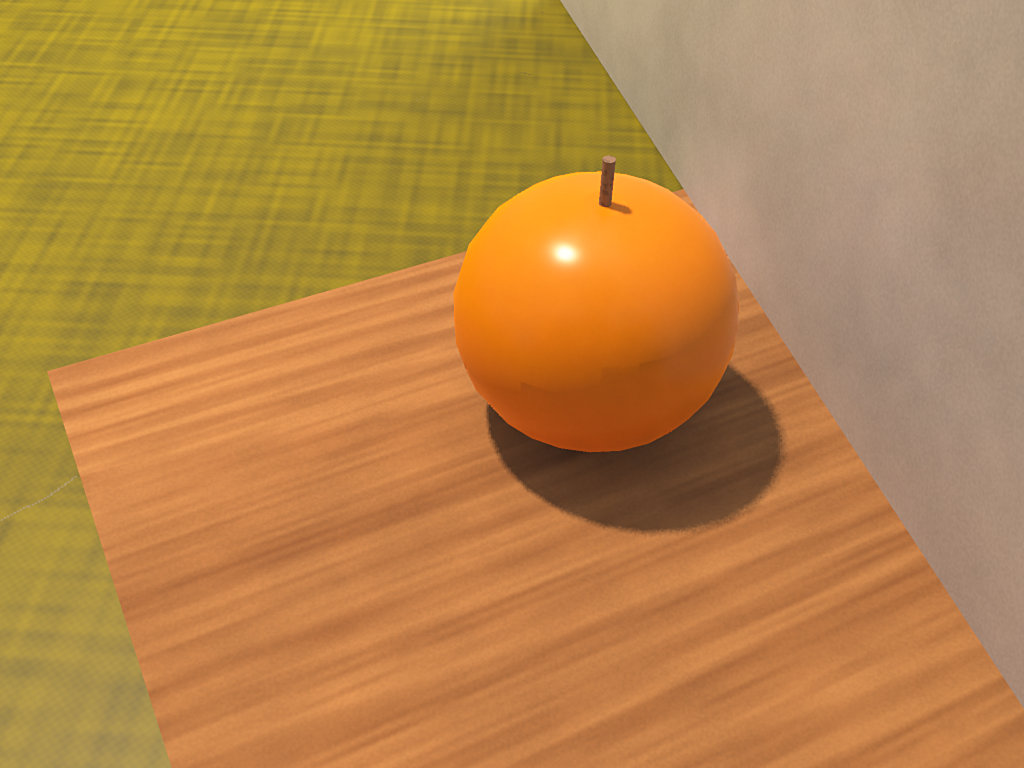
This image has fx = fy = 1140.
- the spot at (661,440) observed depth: 25 centimetres
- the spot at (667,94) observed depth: 33 centimetres
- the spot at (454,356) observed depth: 27 centimetres
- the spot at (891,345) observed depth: 23 centimetres
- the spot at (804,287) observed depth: 26 centimetres
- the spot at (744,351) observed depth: 28 centimetres
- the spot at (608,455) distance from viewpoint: 25 centimetres
